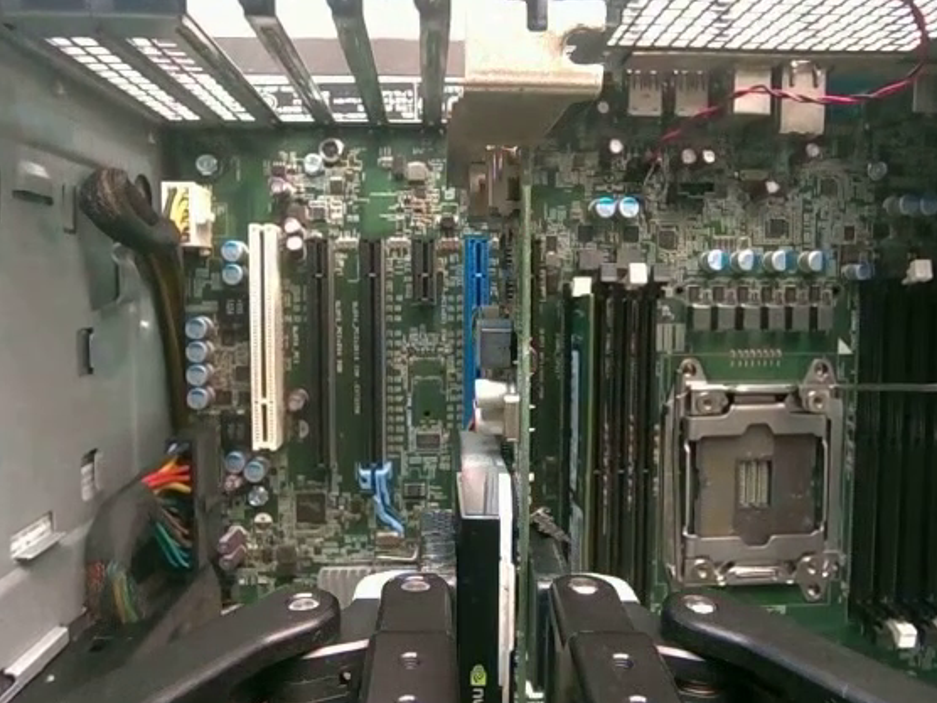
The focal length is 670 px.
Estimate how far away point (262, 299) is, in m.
0.25
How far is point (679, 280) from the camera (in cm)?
26.9
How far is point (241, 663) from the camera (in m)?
0.09
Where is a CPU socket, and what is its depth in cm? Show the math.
Pixel: (755, 464)
Endpoints: (753, 383), (753, 584)
Size in the image = 584 - 383 = 201 px
Physical size ≈ 8.3 cm
Depth = focal length * physical size / size in the image = 670 * 8.3 / 201 = 27.7 cm
